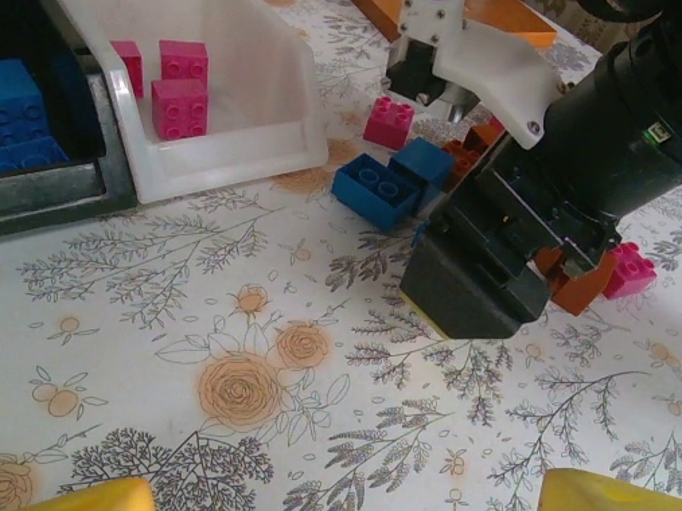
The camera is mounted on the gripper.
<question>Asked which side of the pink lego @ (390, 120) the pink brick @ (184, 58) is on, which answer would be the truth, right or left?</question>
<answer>left</answer>
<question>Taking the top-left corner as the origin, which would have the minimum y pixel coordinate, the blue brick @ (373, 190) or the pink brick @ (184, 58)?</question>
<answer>the pink brick</answer>
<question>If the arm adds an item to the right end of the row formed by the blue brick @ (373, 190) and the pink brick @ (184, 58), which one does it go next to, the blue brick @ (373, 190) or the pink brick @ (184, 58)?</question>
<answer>the blue brick</answer>
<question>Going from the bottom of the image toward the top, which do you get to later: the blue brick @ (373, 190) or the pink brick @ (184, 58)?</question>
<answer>the pink brick</answer>
